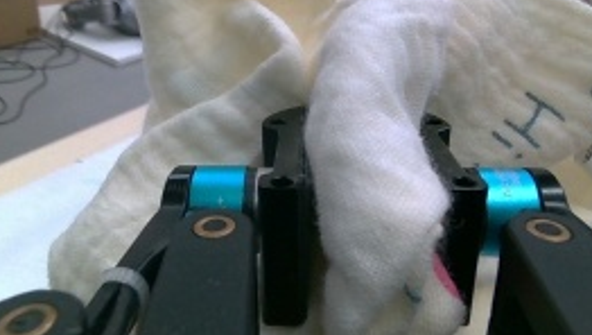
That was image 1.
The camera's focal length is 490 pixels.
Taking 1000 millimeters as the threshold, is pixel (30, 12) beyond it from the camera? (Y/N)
Y.

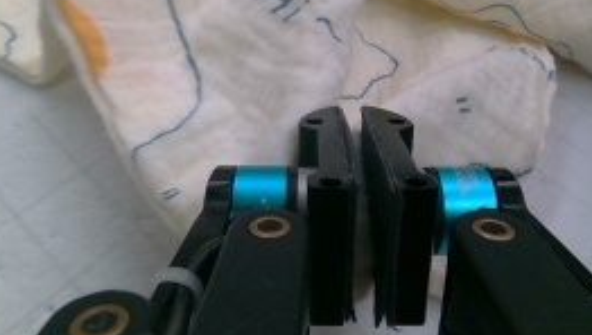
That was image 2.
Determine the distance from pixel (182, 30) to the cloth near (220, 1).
Approx. 16 millimeters.

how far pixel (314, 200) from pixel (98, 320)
Approx. 35 millimeters.

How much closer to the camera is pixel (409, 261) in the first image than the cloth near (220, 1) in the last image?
64 millimeters.

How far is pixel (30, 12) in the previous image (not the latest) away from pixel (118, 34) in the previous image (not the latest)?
Approx. 400 millimeters.

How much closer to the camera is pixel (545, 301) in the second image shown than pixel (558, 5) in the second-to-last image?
83 millimeters.

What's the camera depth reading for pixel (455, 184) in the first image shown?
Approx. 83 millimeters.

